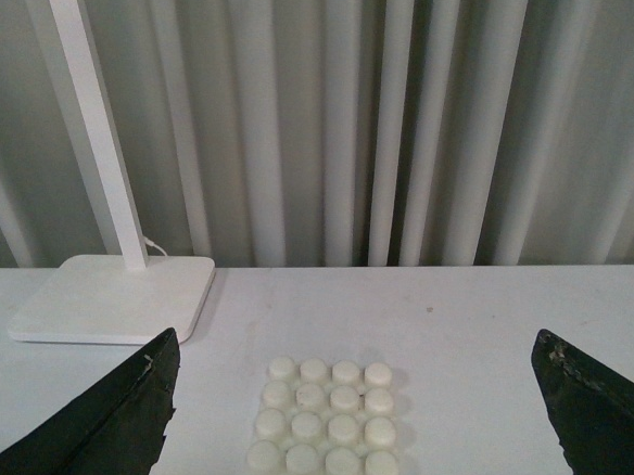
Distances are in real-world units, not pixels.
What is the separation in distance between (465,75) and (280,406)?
0.434m

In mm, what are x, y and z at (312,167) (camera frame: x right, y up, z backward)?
(-7, 96, -598)

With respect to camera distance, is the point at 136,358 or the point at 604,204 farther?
the point at 604,204

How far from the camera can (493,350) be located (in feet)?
1.588

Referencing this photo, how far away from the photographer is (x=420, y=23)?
485mm

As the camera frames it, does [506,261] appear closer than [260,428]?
No

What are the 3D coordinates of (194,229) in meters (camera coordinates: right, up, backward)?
(-0.174, 0.011, -0.613)

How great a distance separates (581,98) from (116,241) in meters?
0.659

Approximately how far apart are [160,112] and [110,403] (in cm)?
54.7

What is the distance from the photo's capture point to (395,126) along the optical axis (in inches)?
20.55

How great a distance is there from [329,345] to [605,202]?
0.453 m

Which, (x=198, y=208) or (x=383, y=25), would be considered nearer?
(x=383, y=25)

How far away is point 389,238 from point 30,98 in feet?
1.669

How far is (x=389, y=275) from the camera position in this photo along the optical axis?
2.030 feet

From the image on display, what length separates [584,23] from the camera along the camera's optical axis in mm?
483

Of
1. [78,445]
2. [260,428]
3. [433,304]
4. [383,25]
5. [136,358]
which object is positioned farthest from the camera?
[433,304]

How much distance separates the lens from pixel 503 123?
538 mm

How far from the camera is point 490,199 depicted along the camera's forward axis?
0.628 metres

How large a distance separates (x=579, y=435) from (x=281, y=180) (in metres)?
0.518

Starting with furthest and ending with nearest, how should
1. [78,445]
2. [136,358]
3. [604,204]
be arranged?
[604,204], [136,358], [78,445]

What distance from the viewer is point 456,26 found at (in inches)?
18.80

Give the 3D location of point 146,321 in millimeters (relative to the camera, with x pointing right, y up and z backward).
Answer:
(-192, -94, -479)

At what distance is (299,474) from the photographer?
346 mm
